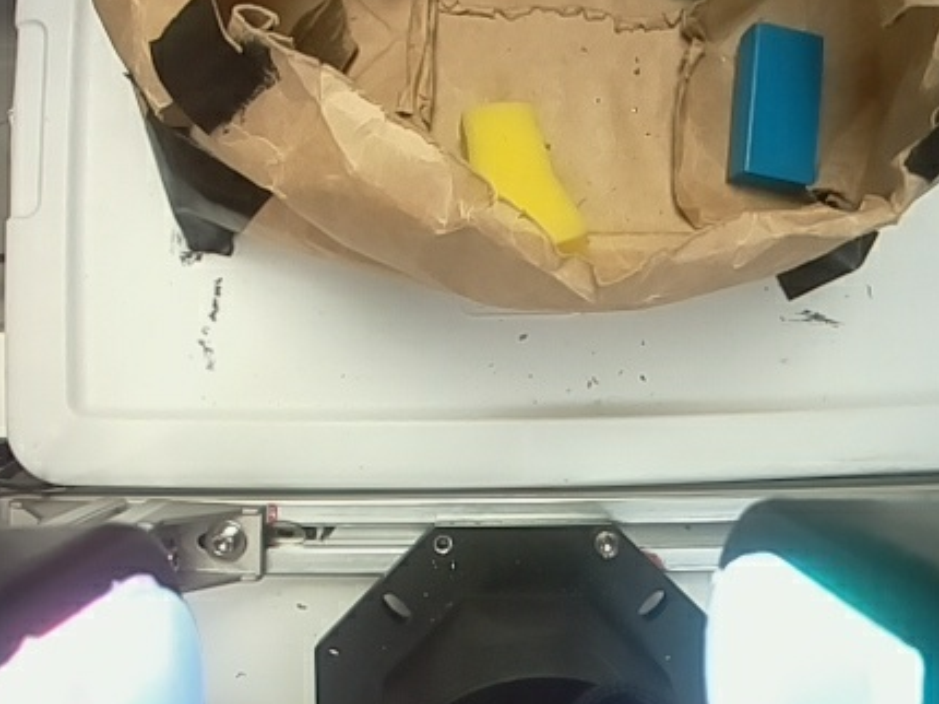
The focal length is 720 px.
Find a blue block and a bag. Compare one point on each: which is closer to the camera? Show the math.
Blue block: pixel (778, 106), depth ~ 27.2 cm
Bag: pixel (354, 151), depth ~ 16.8 cm
Comparison: 16.8 < 27.2
Closer to the camera: bag
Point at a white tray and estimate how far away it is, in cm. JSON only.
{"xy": [483, 372], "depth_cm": 28.5}
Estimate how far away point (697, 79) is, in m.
0.289
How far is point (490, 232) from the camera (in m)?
0.161
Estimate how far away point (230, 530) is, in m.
0.279
